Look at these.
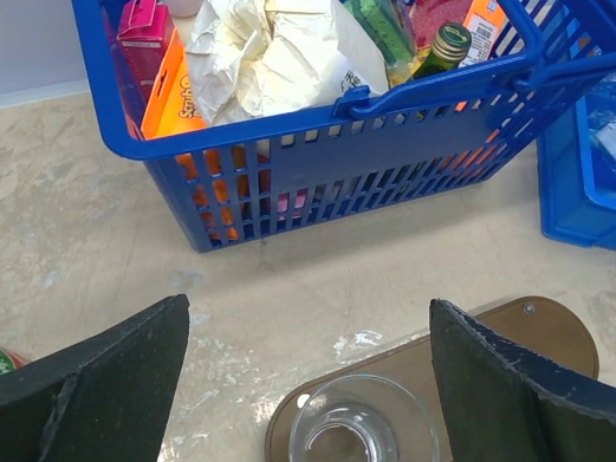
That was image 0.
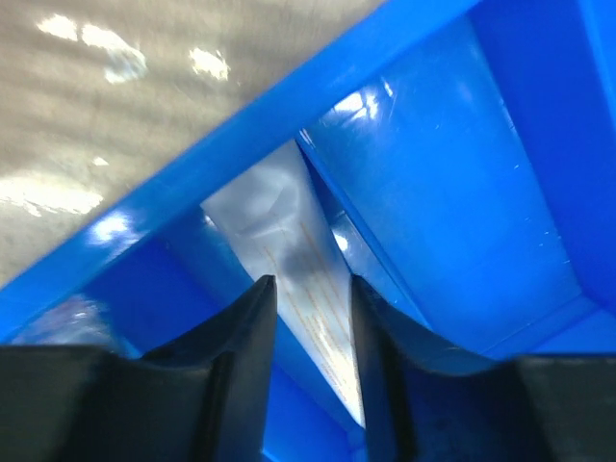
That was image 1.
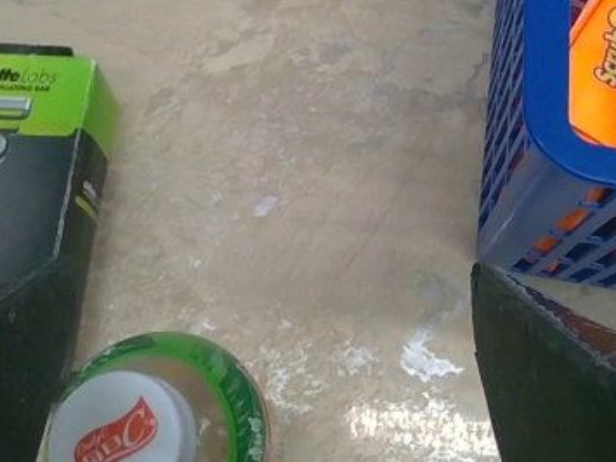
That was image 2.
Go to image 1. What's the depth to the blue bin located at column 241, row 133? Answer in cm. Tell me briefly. Somewhere near 8 cm.
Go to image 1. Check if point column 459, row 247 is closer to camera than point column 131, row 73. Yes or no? no
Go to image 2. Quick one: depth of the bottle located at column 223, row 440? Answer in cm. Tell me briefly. I'd estimate 18 cm.
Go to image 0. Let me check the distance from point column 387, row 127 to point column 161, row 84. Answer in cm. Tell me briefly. It's about 16 cm.
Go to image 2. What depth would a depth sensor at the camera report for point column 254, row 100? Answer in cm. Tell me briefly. The depth is 42 cm.
